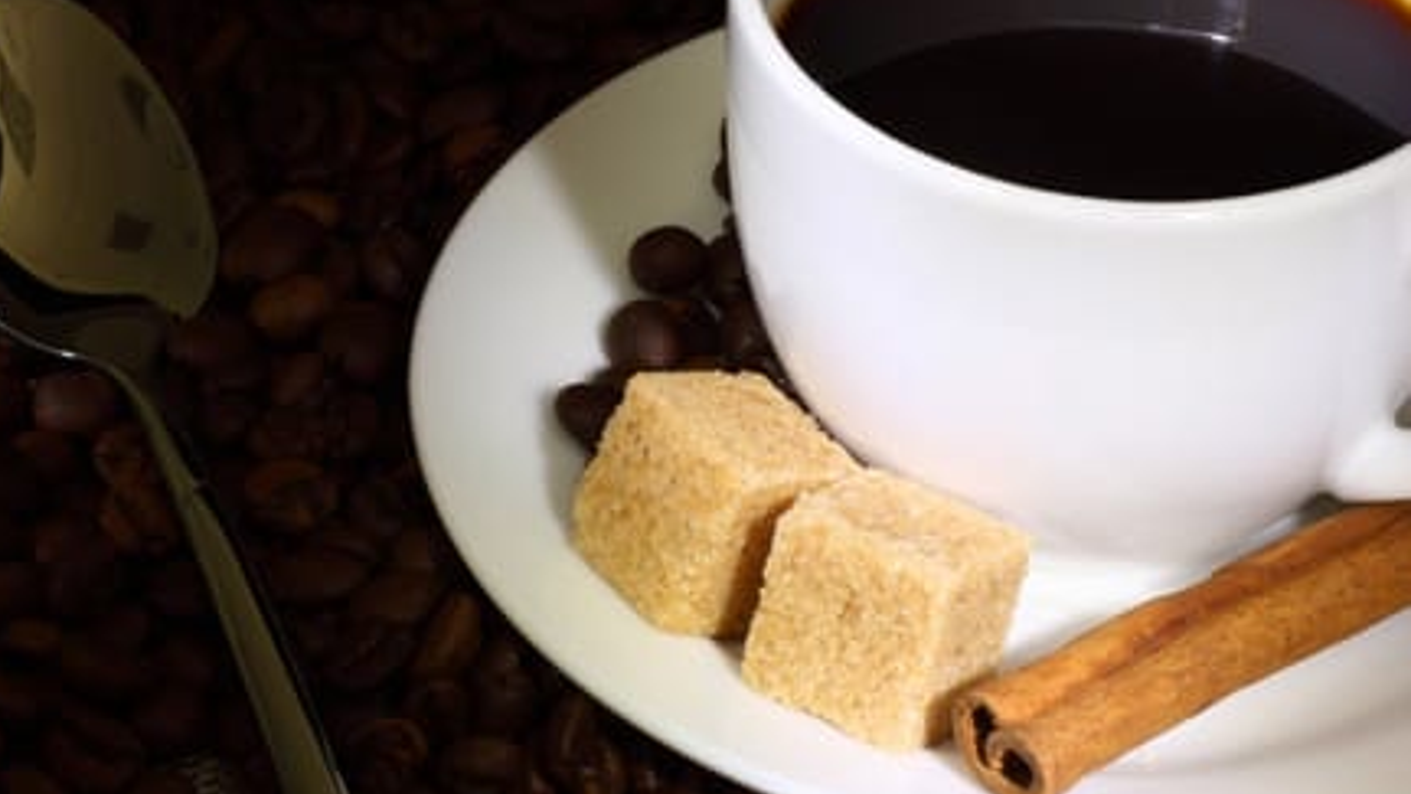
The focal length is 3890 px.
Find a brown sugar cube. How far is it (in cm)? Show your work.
Location: (883, 606)
Opposite edges: (775, 697), (991, 517)
Apparent size = √((991 - 775)² + (697 - 517)²) = 281 px
Physical size ≈ 2.3 cm
Depth = focal length × physical size / apparent size = 3890 × 2.3 / 281 = 31.8 cm
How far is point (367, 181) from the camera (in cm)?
39.2
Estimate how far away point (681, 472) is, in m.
0.32
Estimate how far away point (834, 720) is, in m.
0.32
